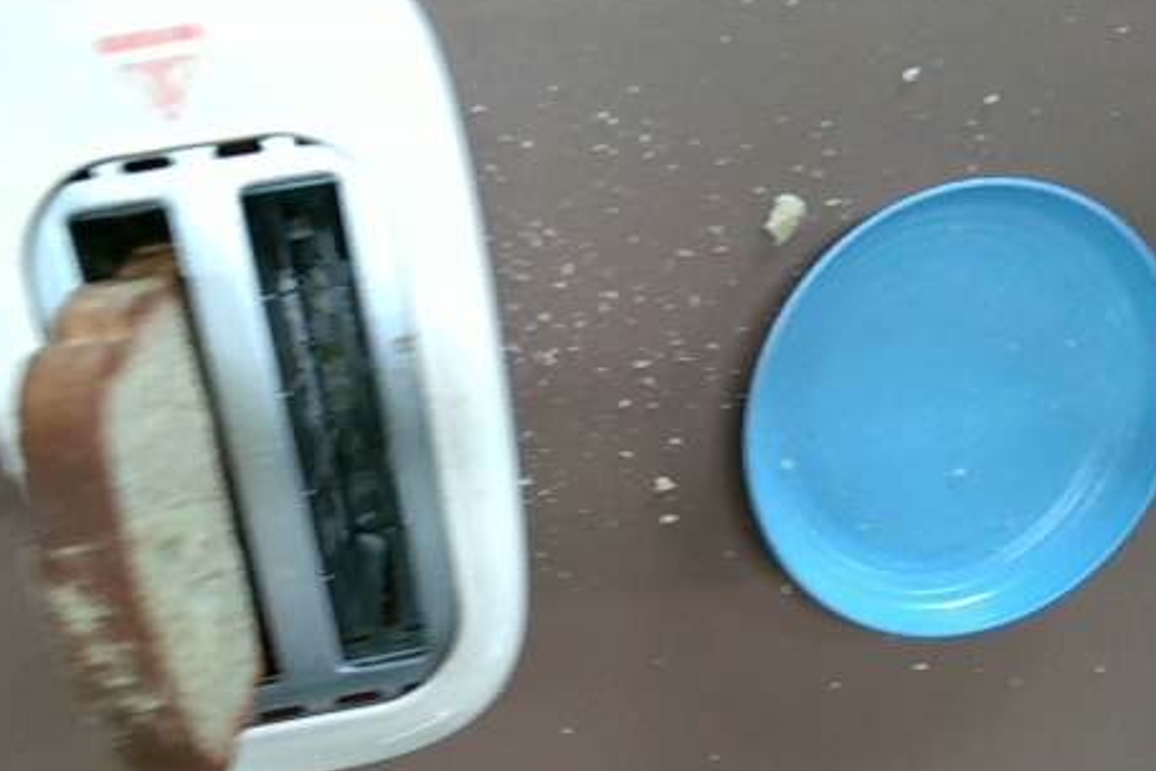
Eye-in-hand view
Is the blue plate at (972, 376) neither right of the centre nor in the exact middle of the photo?
no

To back away from the blue plate at (972, 376), should the gripper move toward the right or left side of the image?
left

